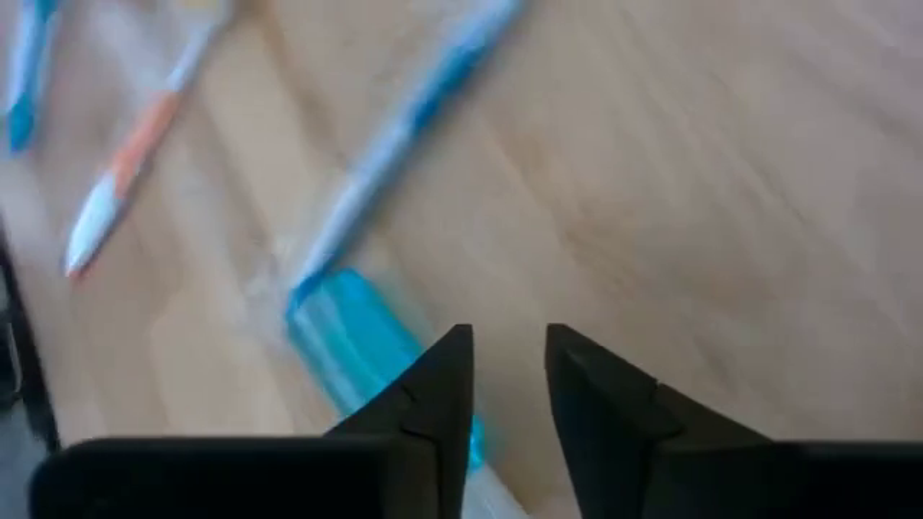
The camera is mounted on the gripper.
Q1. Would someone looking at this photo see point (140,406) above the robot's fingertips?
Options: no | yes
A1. no

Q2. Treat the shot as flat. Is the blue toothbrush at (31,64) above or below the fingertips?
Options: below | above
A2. above

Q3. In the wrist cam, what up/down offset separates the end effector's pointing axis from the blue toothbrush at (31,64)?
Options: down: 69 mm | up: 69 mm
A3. up: 69 mm

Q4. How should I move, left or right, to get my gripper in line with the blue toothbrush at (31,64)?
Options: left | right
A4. left

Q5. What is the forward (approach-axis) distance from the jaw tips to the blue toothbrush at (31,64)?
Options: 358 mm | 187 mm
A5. 187 mm

